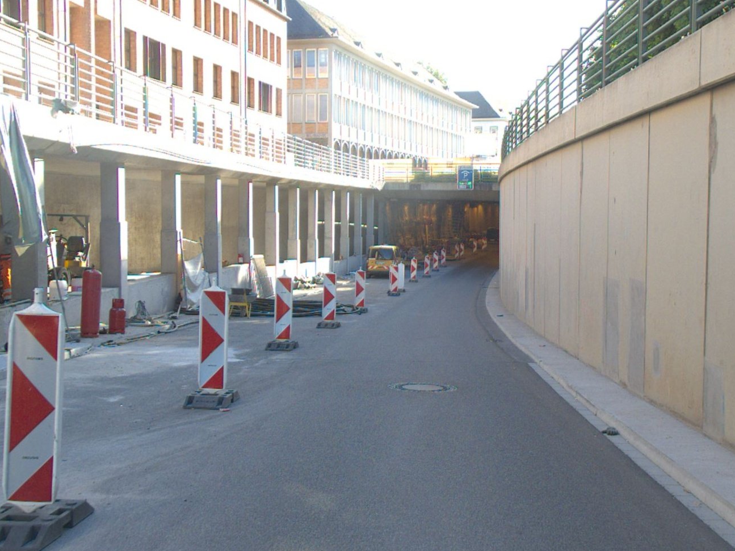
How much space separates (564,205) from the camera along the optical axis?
1553 centimetres

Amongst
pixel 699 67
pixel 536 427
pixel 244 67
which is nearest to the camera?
pixel 699 67

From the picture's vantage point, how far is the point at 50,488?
5.25 m

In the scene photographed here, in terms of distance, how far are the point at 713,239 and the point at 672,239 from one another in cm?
116

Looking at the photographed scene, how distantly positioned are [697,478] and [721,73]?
3.10 meters

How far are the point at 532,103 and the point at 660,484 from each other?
16879mm

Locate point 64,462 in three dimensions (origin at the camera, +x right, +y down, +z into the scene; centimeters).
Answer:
(-168, 99, 519)

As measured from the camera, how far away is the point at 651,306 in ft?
31.7

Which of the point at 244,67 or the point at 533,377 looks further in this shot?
the point at 244,67

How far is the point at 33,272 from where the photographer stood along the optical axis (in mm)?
15714

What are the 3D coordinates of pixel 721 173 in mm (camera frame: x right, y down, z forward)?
(2968, -811, 7544)

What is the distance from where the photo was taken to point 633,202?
1050cm

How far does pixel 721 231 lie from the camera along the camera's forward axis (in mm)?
7455

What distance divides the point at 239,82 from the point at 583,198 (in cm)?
5251

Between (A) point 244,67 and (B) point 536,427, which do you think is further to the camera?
(A) point 244,67

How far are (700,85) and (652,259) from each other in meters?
2.33

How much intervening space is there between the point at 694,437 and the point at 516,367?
5.68 metres

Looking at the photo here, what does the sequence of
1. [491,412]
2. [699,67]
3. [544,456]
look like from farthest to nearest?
[491,412], [699,67], [544,456]

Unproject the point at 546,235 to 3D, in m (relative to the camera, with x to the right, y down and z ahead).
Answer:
(3.53, -0.74, 17.91)

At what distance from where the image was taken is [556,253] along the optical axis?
16422mm

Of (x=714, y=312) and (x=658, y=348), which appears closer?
(x=714, y=312)

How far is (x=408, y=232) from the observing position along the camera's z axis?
75117 millimetres

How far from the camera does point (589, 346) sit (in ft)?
43.0
